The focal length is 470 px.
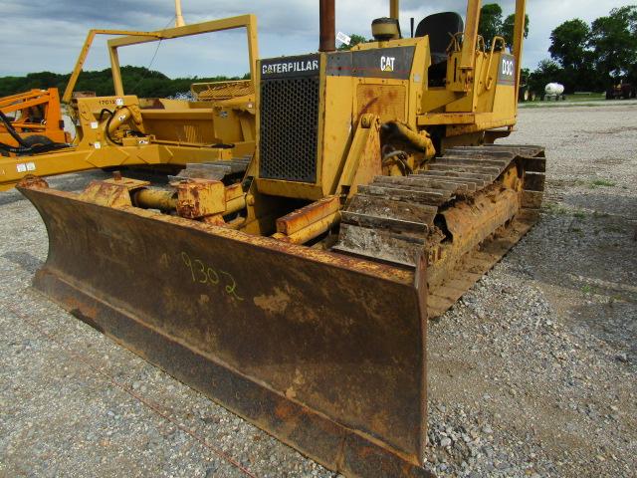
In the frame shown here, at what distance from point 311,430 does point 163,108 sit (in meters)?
8.91

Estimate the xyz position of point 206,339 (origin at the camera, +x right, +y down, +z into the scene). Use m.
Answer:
(-0.72, 0.64, 3.04)

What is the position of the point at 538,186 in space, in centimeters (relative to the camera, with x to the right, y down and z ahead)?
(284, -67, 611)

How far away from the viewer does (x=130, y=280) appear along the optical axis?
355 centimetres

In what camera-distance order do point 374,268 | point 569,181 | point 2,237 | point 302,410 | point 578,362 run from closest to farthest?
point 374,268, point 302,410, point 578,362, point 2,237, point 569,181

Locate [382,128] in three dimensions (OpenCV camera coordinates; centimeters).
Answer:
(53, -91, 394)

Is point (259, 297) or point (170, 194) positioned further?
point (170, 194)

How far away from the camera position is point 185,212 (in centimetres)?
317

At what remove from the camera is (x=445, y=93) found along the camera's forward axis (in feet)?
14.7

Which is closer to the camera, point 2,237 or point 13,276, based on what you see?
point 13,276

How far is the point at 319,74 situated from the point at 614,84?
6031 cm

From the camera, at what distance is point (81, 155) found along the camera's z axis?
7.57m

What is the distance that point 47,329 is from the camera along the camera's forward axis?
375 centimetres

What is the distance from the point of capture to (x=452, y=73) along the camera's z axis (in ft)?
14.6

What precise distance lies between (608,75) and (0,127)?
6166 centimetres

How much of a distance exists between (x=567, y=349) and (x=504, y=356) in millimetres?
442

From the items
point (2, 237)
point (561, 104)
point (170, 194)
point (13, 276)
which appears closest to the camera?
point (170, 194)

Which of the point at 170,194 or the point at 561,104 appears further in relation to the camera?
the point at 561,104

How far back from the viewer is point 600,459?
7.50 feet

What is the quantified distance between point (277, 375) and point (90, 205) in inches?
78.9

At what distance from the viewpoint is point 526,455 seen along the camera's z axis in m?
2.32

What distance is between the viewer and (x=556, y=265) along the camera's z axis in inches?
183

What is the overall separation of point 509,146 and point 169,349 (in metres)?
4.08
